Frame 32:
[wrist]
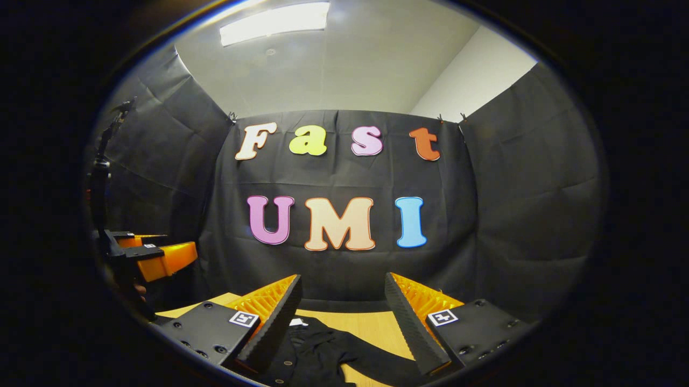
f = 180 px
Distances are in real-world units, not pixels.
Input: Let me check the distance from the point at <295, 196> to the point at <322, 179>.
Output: 18.5 cm
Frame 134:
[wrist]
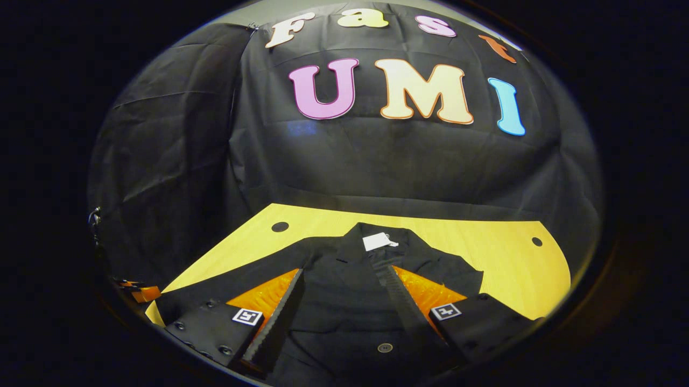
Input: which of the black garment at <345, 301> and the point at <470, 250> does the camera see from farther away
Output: The point at <470, 250>
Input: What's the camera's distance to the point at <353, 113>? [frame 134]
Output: 58.4 cm
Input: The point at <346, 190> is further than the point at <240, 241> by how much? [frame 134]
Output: 34.9 cm
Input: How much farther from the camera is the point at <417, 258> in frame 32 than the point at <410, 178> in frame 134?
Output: 19.7 cm
